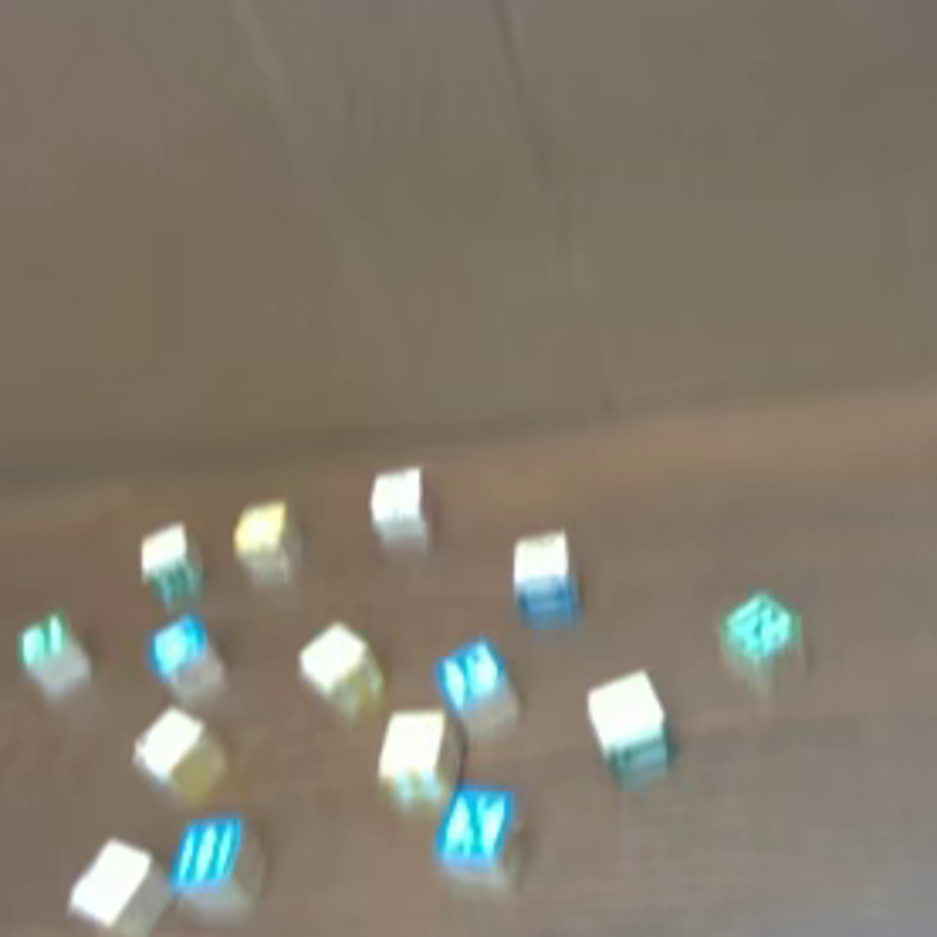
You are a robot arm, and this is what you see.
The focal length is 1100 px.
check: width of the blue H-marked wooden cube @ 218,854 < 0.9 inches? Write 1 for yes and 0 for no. 0
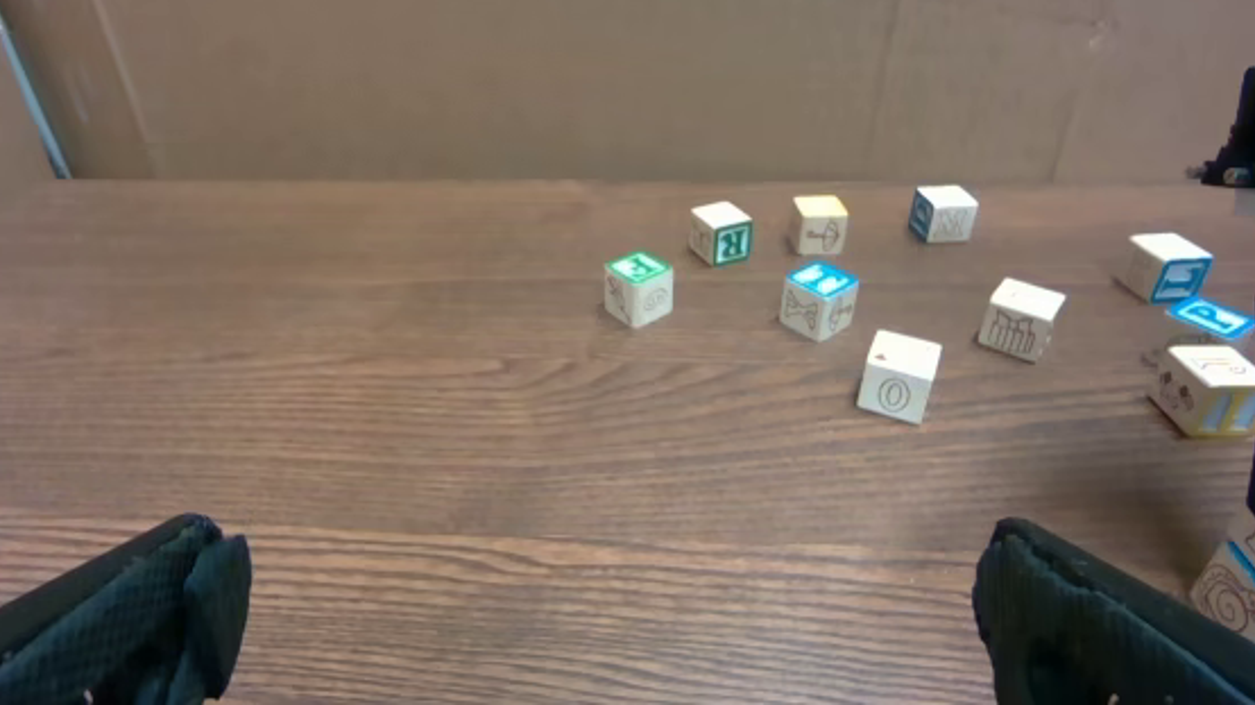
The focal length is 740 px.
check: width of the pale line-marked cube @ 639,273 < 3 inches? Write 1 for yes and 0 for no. 1
